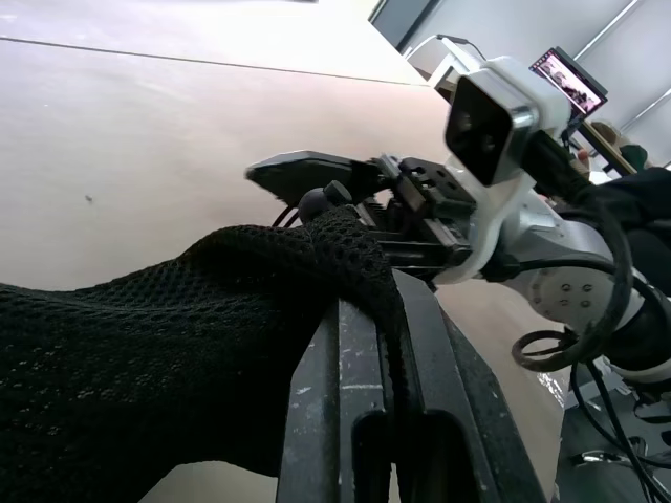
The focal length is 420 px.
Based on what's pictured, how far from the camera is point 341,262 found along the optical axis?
7.8 centimetres

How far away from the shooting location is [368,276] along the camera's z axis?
7.4 centimetres

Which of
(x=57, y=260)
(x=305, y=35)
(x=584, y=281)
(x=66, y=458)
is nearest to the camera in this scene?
(x=66, y=458)

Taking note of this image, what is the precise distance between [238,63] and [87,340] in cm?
33.1

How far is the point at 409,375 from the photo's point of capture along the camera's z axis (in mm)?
63

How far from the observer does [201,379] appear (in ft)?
0.263

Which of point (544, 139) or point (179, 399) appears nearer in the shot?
point (179, 399)

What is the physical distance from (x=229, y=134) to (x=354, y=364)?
252mm

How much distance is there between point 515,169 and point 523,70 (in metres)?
0.042

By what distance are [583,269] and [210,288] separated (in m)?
0.223

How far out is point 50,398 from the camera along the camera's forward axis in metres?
0.075

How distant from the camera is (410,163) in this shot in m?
0.203

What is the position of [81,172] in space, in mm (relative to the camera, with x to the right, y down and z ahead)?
(-121, -38, 194)

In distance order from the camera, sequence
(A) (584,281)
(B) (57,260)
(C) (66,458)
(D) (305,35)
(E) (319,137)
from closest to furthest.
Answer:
1. (C) (66,458)
2. (B) (57,260)
3. (A) (584,281)
4. (E) (319,137)
5. (D) (305,35)

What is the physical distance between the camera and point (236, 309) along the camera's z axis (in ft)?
0.285

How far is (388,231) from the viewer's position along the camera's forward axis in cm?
20.0

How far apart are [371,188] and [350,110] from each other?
0.830 ft

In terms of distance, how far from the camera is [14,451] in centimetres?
7.1

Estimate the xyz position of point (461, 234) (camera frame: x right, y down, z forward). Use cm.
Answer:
(6.0, -0.9, 19.8)

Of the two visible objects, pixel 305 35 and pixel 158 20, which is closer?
pixel 158 20

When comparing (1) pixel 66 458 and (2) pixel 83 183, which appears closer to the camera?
(1) pixel 66 458

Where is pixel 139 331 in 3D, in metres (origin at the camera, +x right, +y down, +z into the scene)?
(-0.040, 0.016, 0.083)

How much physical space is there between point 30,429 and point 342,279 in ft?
0.203
